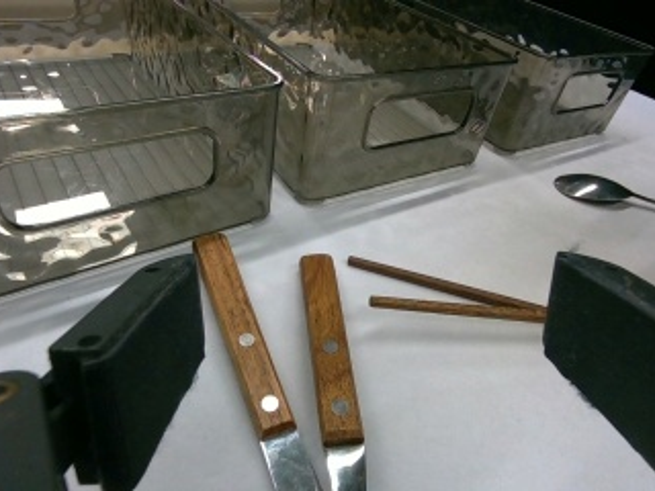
Input: The spoon near column 594, row 189 is how far from the camera in centimeters? Tell me briefly.
Output: Roughly 31.4 cm from the viewpoint.
Input: The knife handles near column 244, row 338 are how far from the camera in centimeters? Tell me briefly.
Output: Roughly 17.1 cm from the viewpoint.
Input: The spot at column 348, row 320 is how far from the camera in centimeters? Tell me briefly.
Output: Roughly 20.0 cm from the viewpoint.
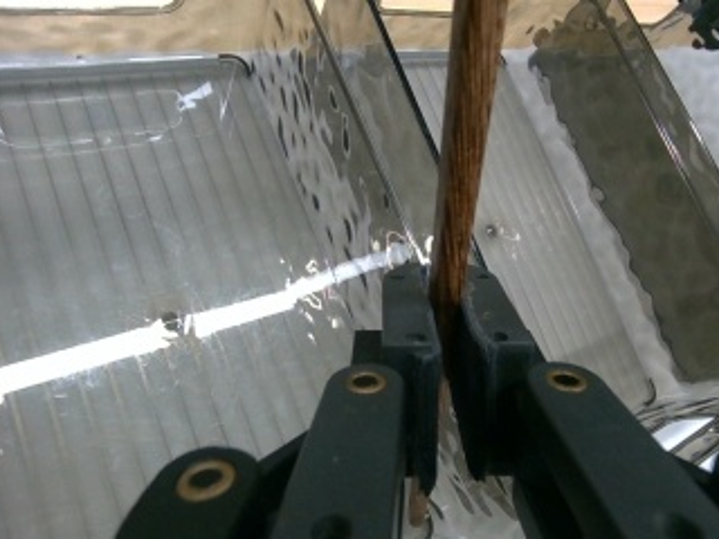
Input: The spot at column 57, row 400 is how far from the camera in centimeters? Tell me briefly.
Output: Roughly 18.4 cm from the viewpoint.
Input: The spot at column 340, row 194 is how far from the camera in centimeters? Tell me briefly.
Output: Roughly 20.9 cm from the viewpoint.
Input: The spot at column 16, row 131 is how far from the camera in centimeters? Tell me briefly.
Output: Roughly 21.1 cm from the viewpoint.
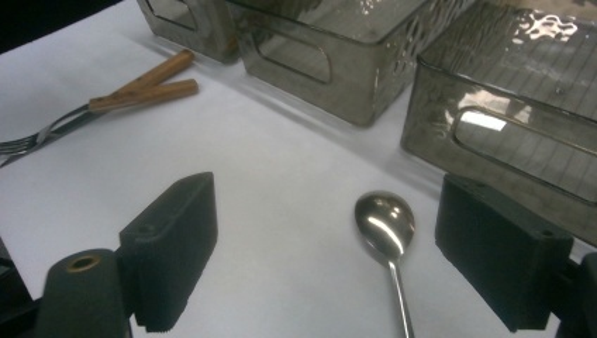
Input: The spoon near column 386, row 224 is how far from the camera in centimeters? Tell me briefly.
Output: Roughly 19.6 cm from the viewpoint.
Input: The spot at column 264, row 30 is how far from the camera in centimeters? Tell me briefly.
Output: Roughly 24.9 cm from the viewpoint.
Input: The spot at column 332, row 111 is how far from the camera in centimeters? Tell me briefly.
Output: Roughly 26.1 cm from the viewpoint.
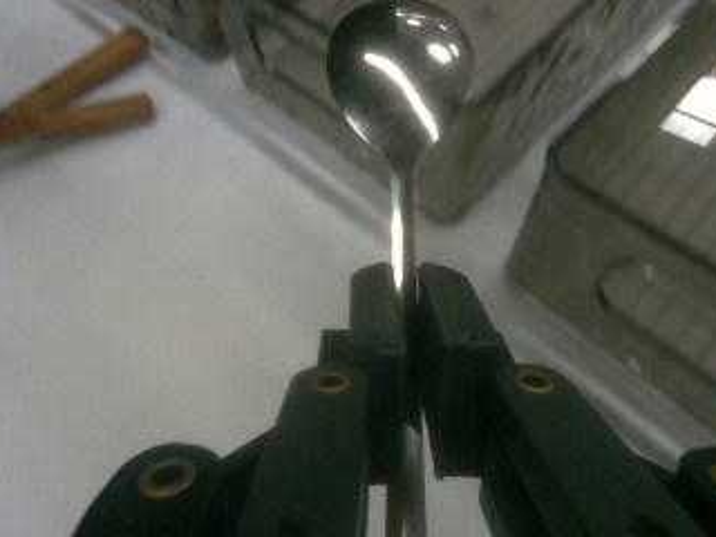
Input: The spot at column 495, row 399 is how far from the camera in centimeters? Tell me briefly.
Output: Roughly 6.8 cm from the viewpoint.
Input: The spoon near column 401, row 70 is how far from the camera in centimeters? Tell me briefly.
Output: Roughly 9.6 cm from the viewpoint.
Input: The spot at column 213, row 412 is how far from the camera in centimeters? Tell me briefly.
Output: Roughly 19.4 cm from the viewpoint.
